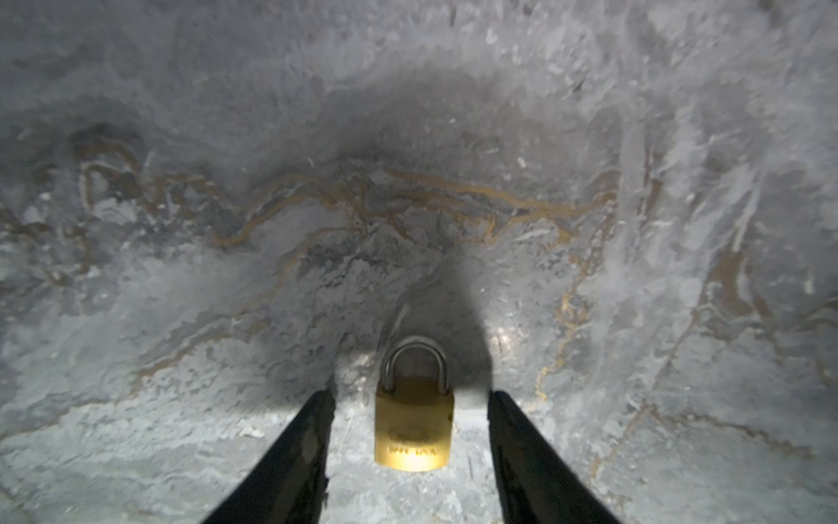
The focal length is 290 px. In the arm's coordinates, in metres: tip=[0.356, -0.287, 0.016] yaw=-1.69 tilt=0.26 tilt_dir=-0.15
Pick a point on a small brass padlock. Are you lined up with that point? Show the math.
Small brass padlock: at (413, 426)
Spot straight below the gripper: (409, 414)
Gap right in the picture ≈ 0.002 m
Gap up in the picture ≈ 0.002 m
Picture right, in the arm's axes = (cos(yaw), sin(yaw)) = (cos(-1.69), sin(-1.69)) = (-0.119, -0.993)
Picture up, in the arm's axes = (-sin(yaw), cos(yaw)) = (0.993, -0.119)
Move = gap right × picture right + gap up × picture up = 0.002 × (-0.119, -0.993) + 0.002 × (0.993, -0.119) = (0.002, -0.002) m
Target = tip + move = (0.356, -0.287) + (0.002, -0.002) = (0.358, -0.289) m
Length of the move = √(0.002² + (-0.002)²) = 0.003 m
Lined up (within 0.02 m)? 0.003 < 0.02, so yes
